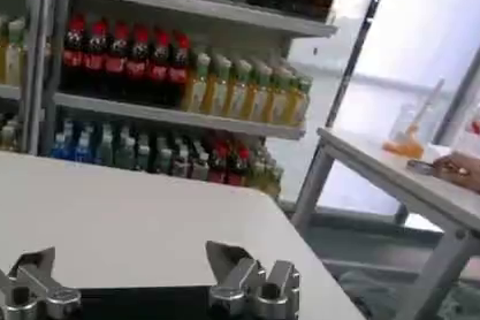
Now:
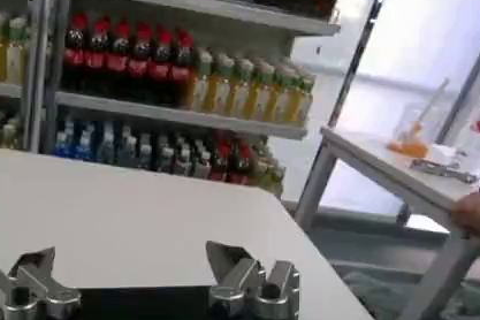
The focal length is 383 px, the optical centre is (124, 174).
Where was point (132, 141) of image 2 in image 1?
[131, 141]
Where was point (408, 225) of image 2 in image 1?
[404, 225]
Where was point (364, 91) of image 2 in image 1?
[361, 92]
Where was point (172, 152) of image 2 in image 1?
[170, 153]
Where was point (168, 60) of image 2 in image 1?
[166, 61]
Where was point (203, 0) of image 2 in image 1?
[200, 2]
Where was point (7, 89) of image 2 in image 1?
[6, 90]
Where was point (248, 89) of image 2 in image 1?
[245, 90]
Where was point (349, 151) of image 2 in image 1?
[346, 152]
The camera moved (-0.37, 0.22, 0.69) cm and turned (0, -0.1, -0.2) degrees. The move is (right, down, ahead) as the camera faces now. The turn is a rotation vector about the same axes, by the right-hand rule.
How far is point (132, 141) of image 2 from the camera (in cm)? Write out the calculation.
Same point in image 1: (131, 141)
Lens distortion: small
With the camera's turn undone = (131, 141) rotated by (0, 0.1, 0.2) degrees = (132, 141)
Shift in x = 132 − 132 = 0 px, too small to triangulate
Estimated depth ≈ 133.6 cm
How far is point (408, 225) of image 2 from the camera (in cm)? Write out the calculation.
Same point in image 1: (404, 225)
Lens distortion: small
With the camera's turn undone = (404, 225) rotated by (0, 0.1, 0.2) degrees = (405, 226)
Shift in x = 405 − 408 = -3 px, too small to triangulate
Estimated depth ≈ 230.2 cm
